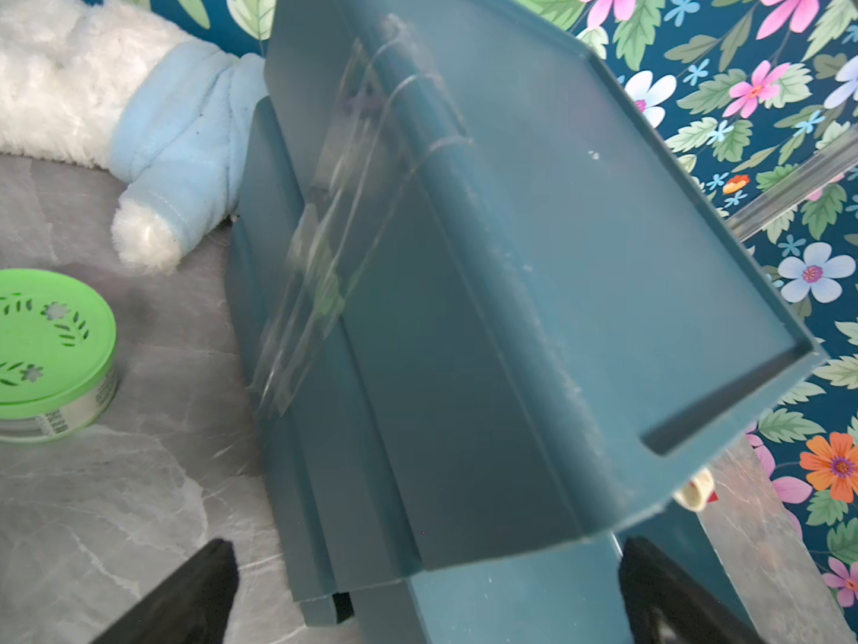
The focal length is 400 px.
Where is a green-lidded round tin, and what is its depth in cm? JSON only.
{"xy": [10, 352], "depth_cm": 17.6}
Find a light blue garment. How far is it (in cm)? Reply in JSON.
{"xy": [183, 122], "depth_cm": 24.7}
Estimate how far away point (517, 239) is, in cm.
9.0
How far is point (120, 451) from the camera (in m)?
0.219
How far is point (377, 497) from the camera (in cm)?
13.3
